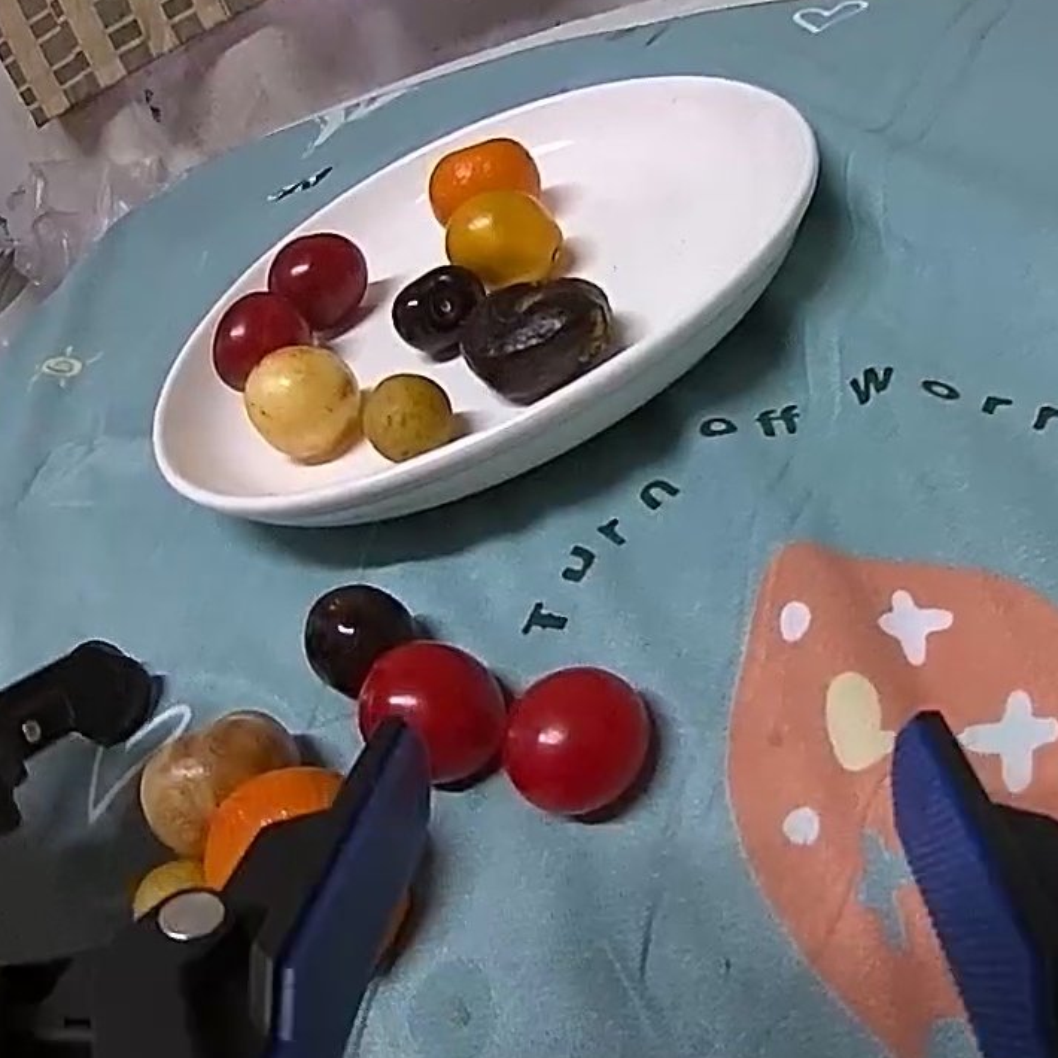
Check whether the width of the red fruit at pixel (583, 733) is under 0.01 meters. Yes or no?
No.
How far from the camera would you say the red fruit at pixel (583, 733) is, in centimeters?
Approx. 17 centimeters.
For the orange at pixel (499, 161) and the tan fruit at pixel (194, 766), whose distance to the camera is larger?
The orange.
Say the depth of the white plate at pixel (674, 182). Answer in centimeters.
Approx. 35 centimeters.
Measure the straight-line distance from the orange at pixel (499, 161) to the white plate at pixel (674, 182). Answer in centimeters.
Approx. 7 centimeters.
